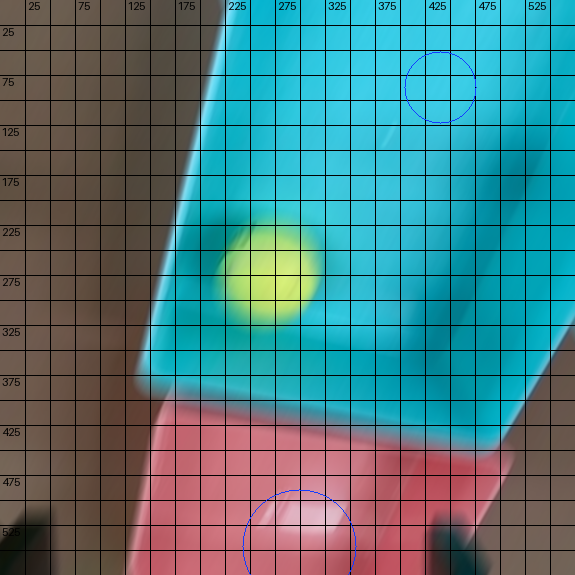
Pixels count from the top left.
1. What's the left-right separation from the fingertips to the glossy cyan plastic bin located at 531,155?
Right by 17.7cm
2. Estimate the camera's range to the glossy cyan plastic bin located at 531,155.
~42.8cm
